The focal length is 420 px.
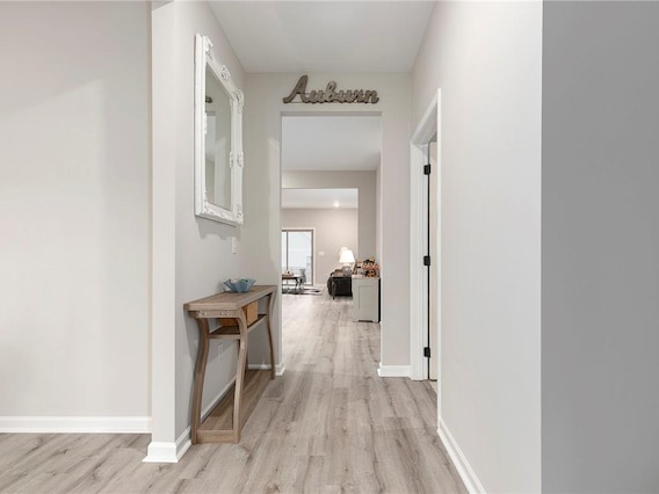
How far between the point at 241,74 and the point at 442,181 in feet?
6.99

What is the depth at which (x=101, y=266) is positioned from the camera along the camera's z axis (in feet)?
8.14

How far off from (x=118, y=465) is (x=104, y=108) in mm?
1962

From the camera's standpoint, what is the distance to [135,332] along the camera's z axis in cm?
248

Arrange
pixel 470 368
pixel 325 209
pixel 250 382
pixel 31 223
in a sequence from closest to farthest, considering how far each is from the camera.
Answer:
1. pixel 470 368
2. pixel 31 223
3. pixel 250 382
4. pixel 325 209

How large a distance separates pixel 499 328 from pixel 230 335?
1.51 metres

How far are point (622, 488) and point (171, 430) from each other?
6.27ft

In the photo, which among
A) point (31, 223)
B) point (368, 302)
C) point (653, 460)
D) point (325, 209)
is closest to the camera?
point (653, 460)

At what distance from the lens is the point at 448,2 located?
239 centimetres

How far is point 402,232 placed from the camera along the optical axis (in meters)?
3.70

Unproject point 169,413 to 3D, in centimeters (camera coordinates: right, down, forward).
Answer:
(-82, 85, 216)

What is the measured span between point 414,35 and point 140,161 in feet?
6.97

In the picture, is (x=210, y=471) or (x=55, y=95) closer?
(x=210, y=471)

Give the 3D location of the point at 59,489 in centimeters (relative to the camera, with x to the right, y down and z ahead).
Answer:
(-120, 108, 186)

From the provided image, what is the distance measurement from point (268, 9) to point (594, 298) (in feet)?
8.65

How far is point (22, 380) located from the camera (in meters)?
2.47

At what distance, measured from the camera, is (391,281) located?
12.2ft

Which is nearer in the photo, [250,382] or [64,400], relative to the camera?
[64,400]

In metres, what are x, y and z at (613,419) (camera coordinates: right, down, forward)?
(0.80, 0.49, 1.21)

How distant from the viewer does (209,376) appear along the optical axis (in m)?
2.75

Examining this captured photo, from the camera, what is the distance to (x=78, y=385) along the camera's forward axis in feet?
8.12

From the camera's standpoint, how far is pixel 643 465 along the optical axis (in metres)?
1.22

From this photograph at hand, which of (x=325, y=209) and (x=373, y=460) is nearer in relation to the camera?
(x=373, y=460)
